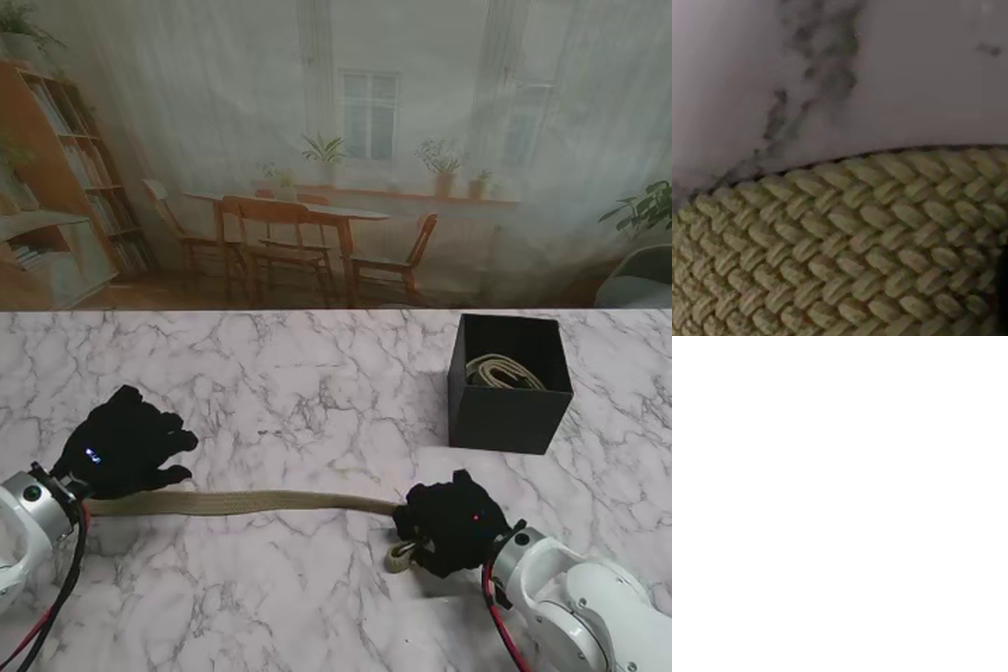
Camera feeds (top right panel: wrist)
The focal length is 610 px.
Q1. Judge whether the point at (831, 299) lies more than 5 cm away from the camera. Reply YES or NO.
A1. YES

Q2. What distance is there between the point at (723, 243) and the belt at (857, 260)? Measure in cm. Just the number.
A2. 2.2

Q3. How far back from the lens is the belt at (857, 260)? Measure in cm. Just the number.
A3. 8.9

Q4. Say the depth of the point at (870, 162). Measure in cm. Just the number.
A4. 9.5

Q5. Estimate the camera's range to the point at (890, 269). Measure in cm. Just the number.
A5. 8.8

